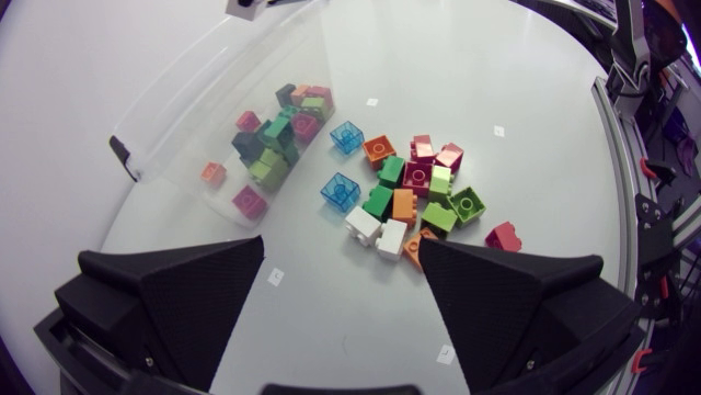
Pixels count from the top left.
> the depth at the spot at pixel [345, 78], in centimeters? Write numbers in words.
Forty-two centimetres
> the depth at the spot at pixel [422, 96], in centimeters? Write numbers in words.
Thirty-five centimetres
> the depth at the spot at pixel [450, 262], in centimeters? Write numbers in words.
Eight centimetres
> the depth at the spot at pixel [266, 354], in centimeters? Write numbers in words.
Twenty-one centimetres
> the depth at the spot at pixel [142, 228], in centimeters? Write numbers in words.
Thirty-five centimetres
> the depth at the spot at pixel [402, 251], in centimeters? Write numbers in words.
Twenty-four centimetres
> Can you tell how far the spot at pixel [398, 45] is from the camera, in centimeters? Write numbers in words.
Forty-five centimetres
